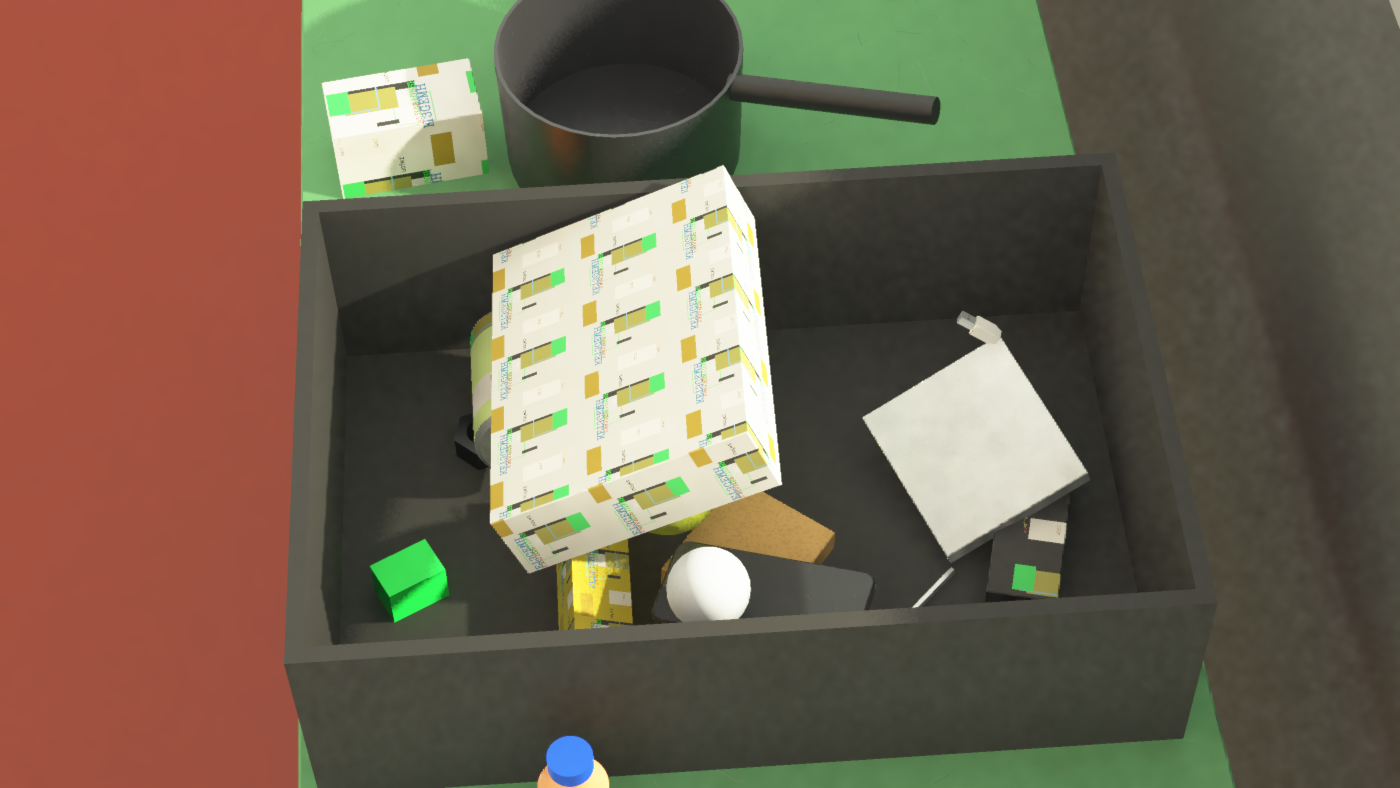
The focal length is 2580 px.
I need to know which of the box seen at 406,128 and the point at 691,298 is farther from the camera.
the box seen at 406,128
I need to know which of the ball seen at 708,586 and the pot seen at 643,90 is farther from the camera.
the pot
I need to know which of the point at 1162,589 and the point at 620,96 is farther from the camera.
the point at 620,96
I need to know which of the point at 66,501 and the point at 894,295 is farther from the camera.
the point at 66,501
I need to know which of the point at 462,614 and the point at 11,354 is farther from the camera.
the point at 11,354
